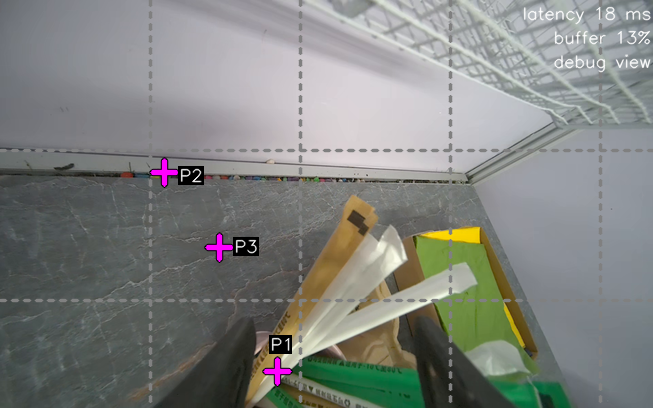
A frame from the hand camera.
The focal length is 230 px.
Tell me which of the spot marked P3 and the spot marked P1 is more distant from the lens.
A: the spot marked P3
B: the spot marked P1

A: the spot marked P3

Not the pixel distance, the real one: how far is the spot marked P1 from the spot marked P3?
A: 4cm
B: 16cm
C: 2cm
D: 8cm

B: 16cm

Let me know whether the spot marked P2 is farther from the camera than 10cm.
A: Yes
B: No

A: Yes

